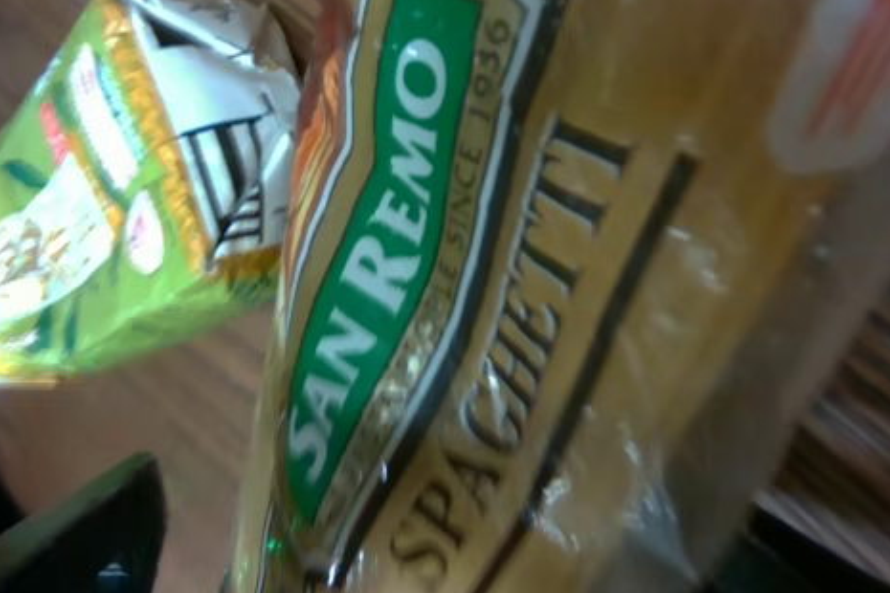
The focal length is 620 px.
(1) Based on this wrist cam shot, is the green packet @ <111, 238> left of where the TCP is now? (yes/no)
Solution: Yes
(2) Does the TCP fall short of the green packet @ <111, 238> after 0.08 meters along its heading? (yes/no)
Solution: No
